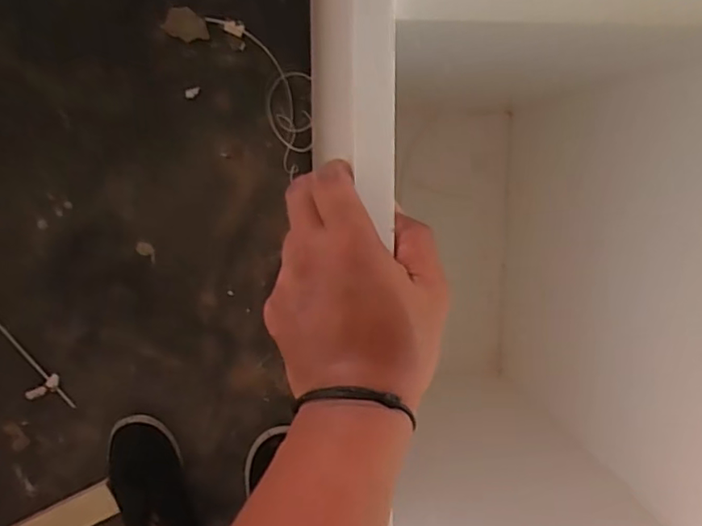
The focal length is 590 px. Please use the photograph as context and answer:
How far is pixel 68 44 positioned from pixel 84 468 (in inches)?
24.82

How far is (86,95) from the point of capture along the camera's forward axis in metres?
0.820

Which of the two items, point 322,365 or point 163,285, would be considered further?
point 163,285

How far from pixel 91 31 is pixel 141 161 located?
0.186 meters

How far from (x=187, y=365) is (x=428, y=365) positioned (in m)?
0.686

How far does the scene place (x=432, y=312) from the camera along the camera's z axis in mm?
278

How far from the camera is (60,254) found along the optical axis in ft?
2.775

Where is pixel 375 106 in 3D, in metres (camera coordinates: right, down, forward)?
(0.012, -0.075, 0.284)

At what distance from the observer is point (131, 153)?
2.705ft

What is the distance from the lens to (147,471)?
869 mm

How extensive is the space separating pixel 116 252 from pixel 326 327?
0.671 meters

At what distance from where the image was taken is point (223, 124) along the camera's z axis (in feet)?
2.716

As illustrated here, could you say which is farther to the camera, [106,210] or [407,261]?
[106,210]

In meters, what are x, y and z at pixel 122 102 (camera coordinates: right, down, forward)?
(-0.316, -0.222, 0.814)

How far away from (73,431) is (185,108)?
51.2 centimetres

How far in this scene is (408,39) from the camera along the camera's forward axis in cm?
77.5

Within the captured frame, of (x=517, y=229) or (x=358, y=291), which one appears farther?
(x=517, y=229)

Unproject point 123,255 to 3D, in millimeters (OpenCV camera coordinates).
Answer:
(-329, -11, 851)

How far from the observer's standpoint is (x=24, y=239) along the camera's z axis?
84.0 cm

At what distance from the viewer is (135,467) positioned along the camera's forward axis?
86.7cm

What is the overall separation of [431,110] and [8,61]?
1.937 ft
